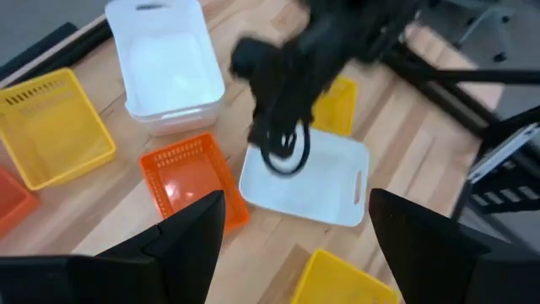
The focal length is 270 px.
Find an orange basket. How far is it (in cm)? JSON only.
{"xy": [189, 182], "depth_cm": 45.3}
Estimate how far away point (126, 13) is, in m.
0.426
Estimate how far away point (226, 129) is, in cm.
49.7
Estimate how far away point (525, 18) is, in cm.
221.4
